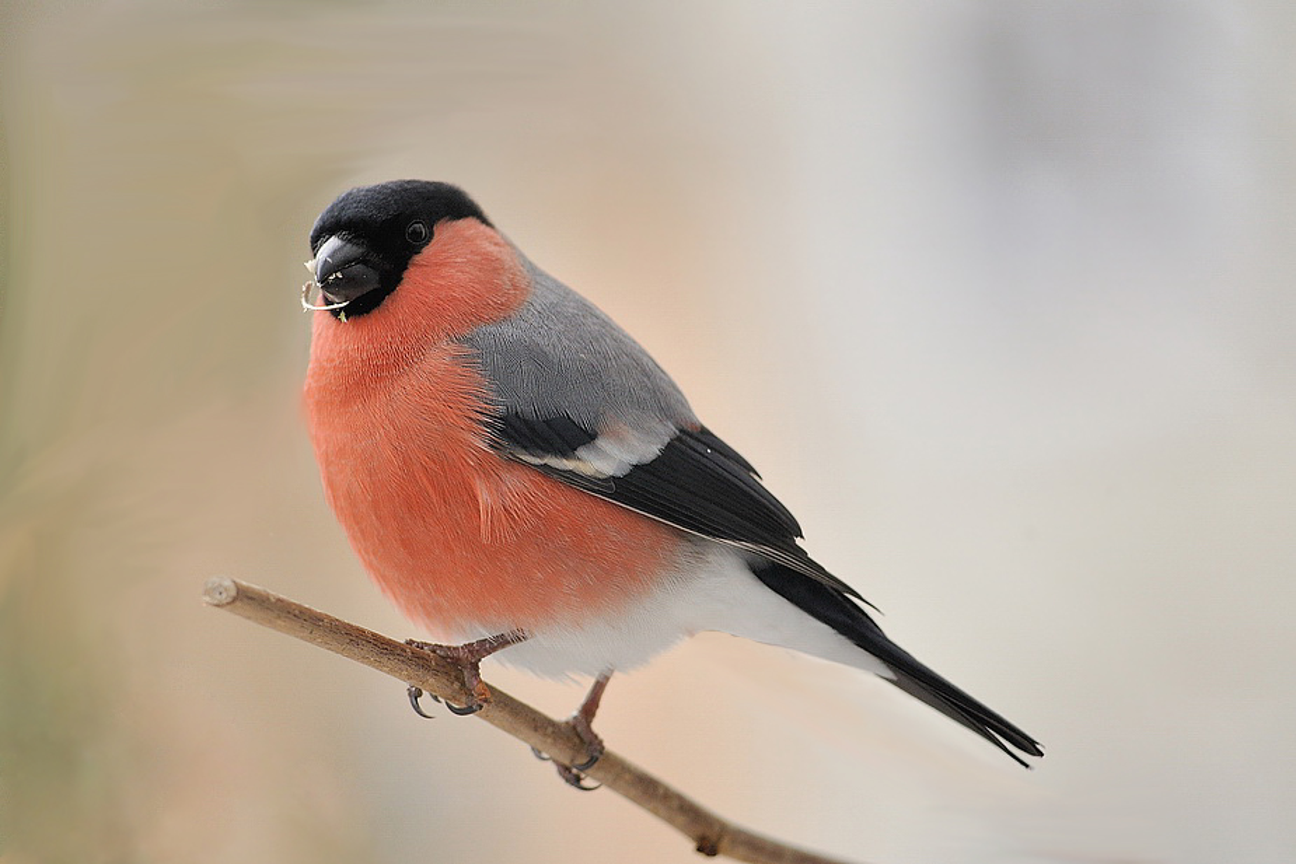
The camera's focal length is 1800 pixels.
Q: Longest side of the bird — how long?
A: around 0.146 metres
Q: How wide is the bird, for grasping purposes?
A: around 0.070 metres
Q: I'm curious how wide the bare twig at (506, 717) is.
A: around 0.005 metres
